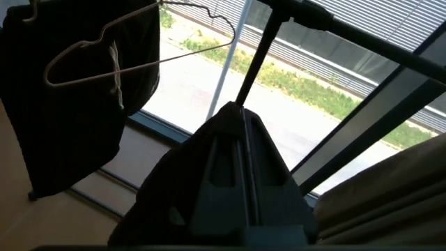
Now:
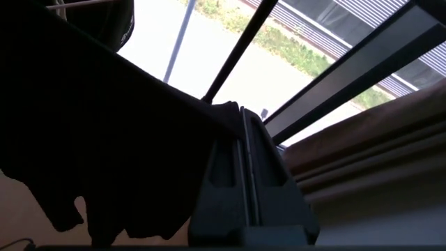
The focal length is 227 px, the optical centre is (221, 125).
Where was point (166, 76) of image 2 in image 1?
hidden
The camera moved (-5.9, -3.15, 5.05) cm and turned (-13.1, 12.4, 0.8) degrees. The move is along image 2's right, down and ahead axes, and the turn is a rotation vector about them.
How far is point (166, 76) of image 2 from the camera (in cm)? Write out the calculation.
Same point in image 1: hidden, so can't triangulate
Depth ≈ 175.2 cm
